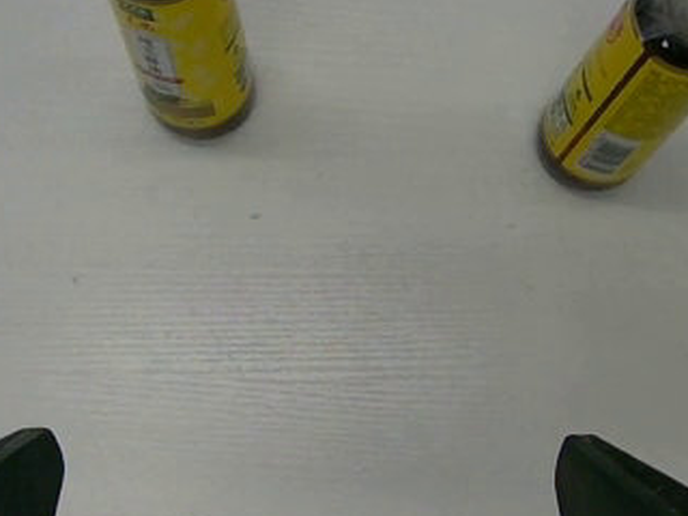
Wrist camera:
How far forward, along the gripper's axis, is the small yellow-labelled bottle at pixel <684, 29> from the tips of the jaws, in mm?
The approach depth from the fingertips to the small yellow-labelled bottle at pixel <684, 29> is about 133 millimetres.

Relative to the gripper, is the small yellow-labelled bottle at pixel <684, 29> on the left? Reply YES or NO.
NO

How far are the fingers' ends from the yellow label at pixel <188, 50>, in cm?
Right now, the yellow label at pixel <188, 50> is 17.0 centimetres from the gripper tips.

